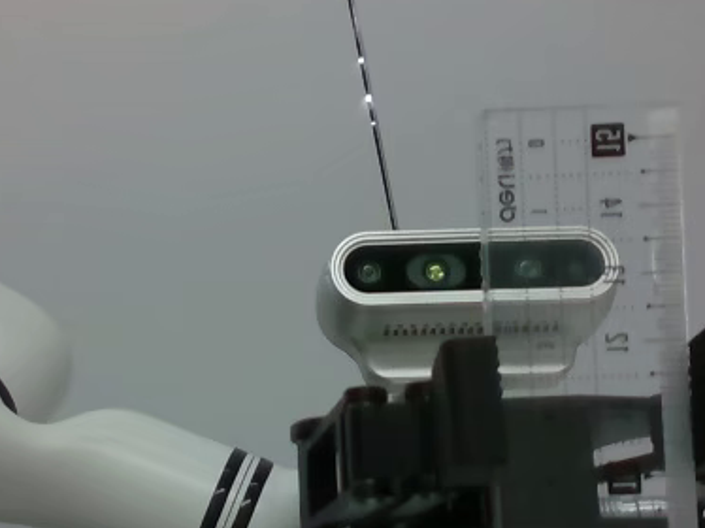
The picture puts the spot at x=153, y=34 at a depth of 806 mm.
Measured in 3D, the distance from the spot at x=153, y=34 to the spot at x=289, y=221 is 160 mm.
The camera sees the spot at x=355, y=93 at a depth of 810 mm.
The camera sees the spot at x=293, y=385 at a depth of 802 mm.
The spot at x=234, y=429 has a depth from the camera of 800 mm.
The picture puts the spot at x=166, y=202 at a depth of 803 mm.
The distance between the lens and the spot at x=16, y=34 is 803 mm.
